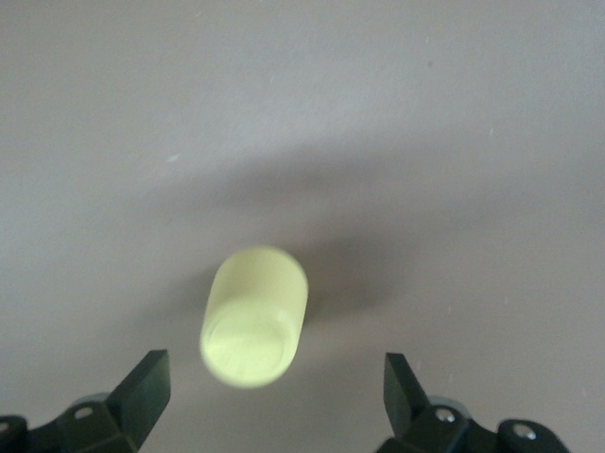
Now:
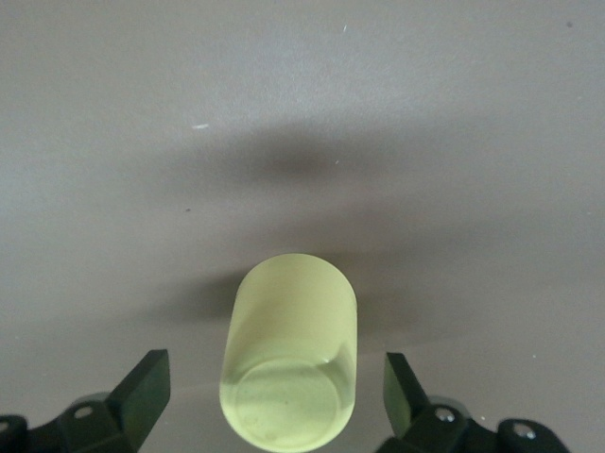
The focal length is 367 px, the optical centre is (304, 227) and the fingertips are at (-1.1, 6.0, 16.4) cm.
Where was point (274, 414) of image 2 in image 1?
[241, 355]
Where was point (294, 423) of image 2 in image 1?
[255, 359]
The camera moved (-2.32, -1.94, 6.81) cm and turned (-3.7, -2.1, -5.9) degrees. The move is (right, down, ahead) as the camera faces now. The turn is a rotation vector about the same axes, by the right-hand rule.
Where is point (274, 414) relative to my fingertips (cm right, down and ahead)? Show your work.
In image 1: (241, 355)
Lens distortion: small
Corrected for the turn = (241, 355) rotated by (3.7, 2.1, 5.9) degrees = (245, 322)
Parallax in y = 322 − 414 = -92 px
Pixels from centre = 322 − 227 = 95 px
Depth = (focal length × move down − pixels from centre × move ahead) ÷ parallax = (367 × (-1.94) − 95 × 6.81) ÷ (-92) = (-711.98 − 646.95) ÷ (-92) = -1358.93 ÷ (-92) = 14.8 cm
Right of the camera = (x − centre x) × depth ÷ focal length = (274 − 304) × 14.8 ÷ 367 = -1.2 cm
Down from the camera = (y − centre y) × depth ÷ focal length = (414 − 227) × 14.8 ÷ 367 = 7.5 cm
Offset = (right, down, depth) − fingertips = (-1.2, 7.5, 14.8) − (-1.1, 6.0, 16.4) = (-0.1, 1.5, -1.6) cm
Between the fingers? maybe
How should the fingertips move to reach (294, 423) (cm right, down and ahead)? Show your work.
In image 1: (255, 359)
Lens distortion: small
Corrected for the turn = (255, 359) rotated by (3.7, 2.1, 5.9) degrees = (258, 327)
Parallax in y = 327 − 423 = -96 px
Pixels from centre = 327 − 227 = 100 px
Depth = (focal length × move down − pixels from centre × move ahead) ÷ parallax = (367 × (-1.94) − 100 × 6.81) ÷ (-96) = (-711.98 − 681) ÷ (-96) = -1392.98 ÷ (-96) = 14.5 cm
Right of the camera = (x − centre x) × depth ÷ focal length = (294 − 304) × 14.5 ÷ 367 = -0.4 cm
Down from the camera = (y − centre y) × depth ÷ focal length = (423 − 227) × 14.5 ÷ 367 = 7.7 cm
Offset = (right, down, depth) − fingertips = (-0.4, 7.7, 14.5) − (-1.1, 6.0, 16.4) = (0.7, 1.7, -1.9) cm
Between the fingers? maybe
